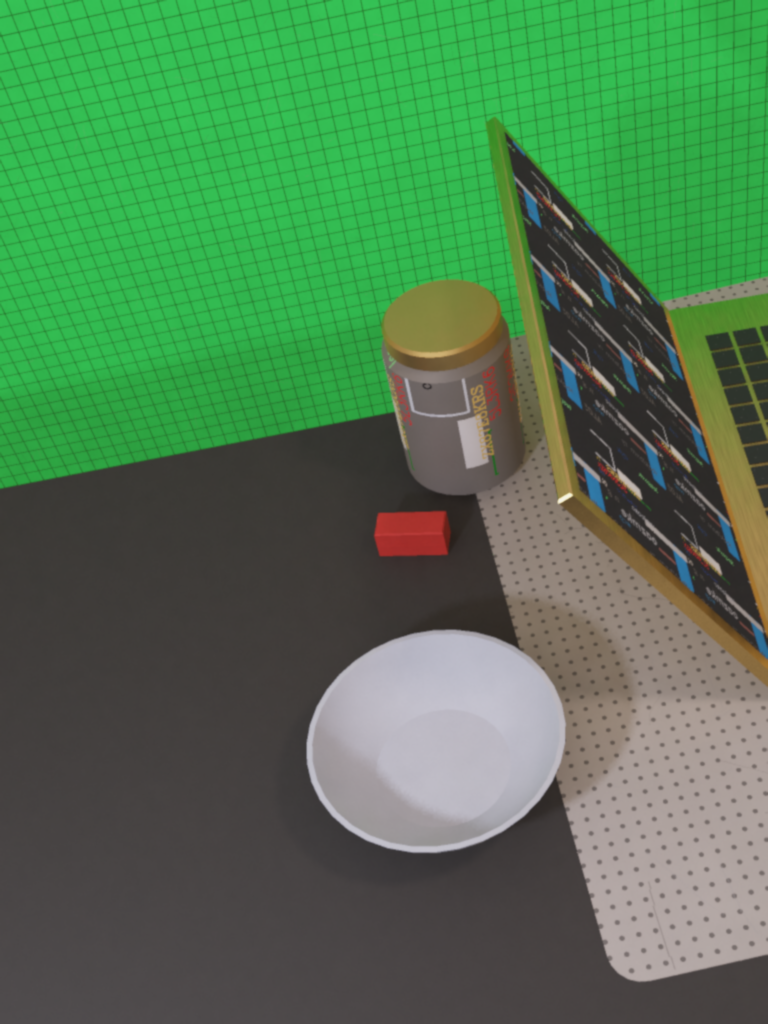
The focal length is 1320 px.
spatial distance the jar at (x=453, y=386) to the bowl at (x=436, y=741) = 215 mm
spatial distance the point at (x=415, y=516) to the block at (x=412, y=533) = 14 mm
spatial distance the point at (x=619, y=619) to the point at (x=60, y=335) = 747 mm
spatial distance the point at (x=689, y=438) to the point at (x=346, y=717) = 275 mm
